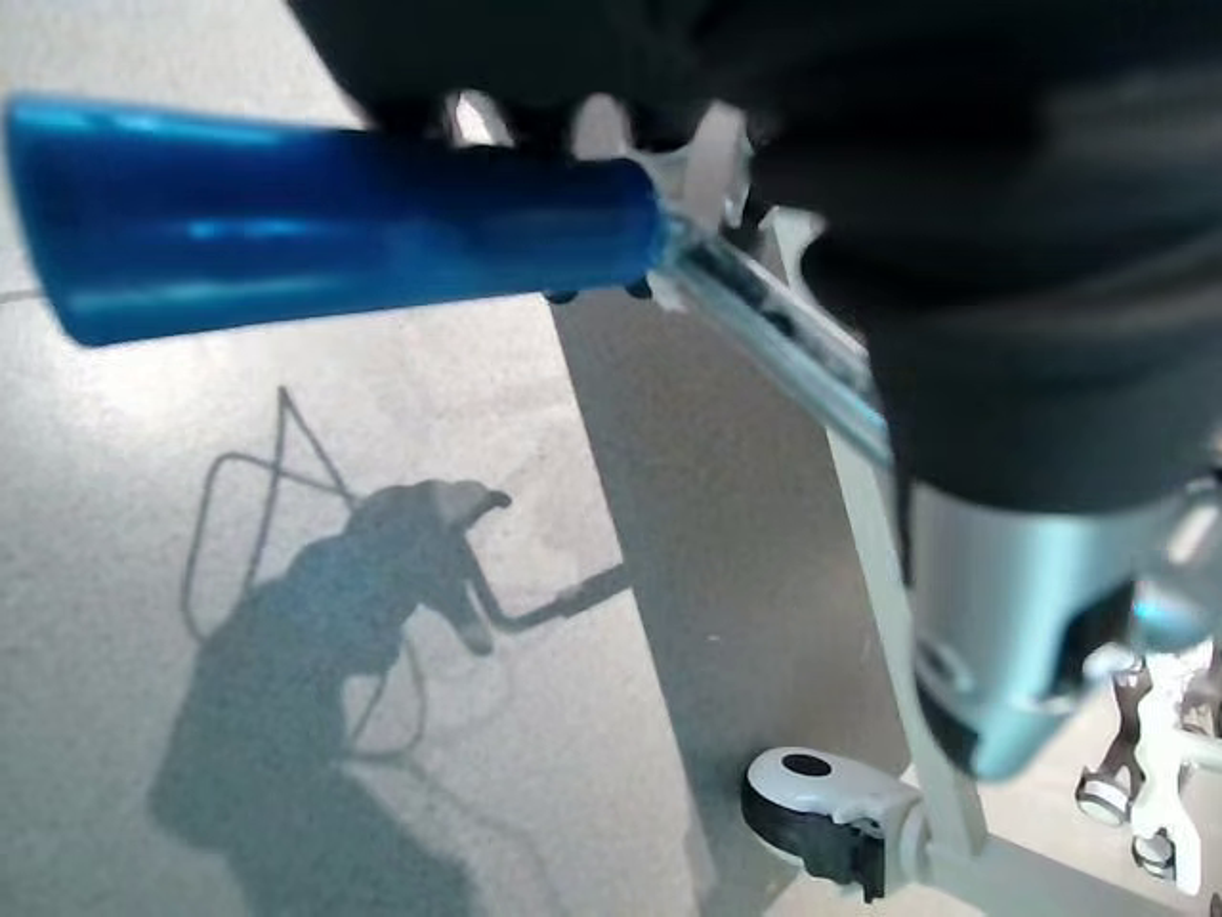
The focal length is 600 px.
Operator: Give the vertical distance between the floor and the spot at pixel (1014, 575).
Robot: 40.0 cm
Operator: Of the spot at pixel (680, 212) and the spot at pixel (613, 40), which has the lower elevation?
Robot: The spot at pixel (680, 212)
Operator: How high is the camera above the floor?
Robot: 43.9 cm
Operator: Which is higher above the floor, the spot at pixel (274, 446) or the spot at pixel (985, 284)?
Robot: The spot at pixel (985, 284)
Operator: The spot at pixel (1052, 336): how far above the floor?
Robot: 41.5 cm
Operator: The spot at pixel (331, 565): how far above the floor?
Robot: 0.0 cm
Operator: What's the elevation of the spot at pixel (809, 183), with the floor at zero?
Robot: 40.0 cm
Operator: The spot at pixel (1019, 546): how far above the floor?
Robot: 40.2 cm
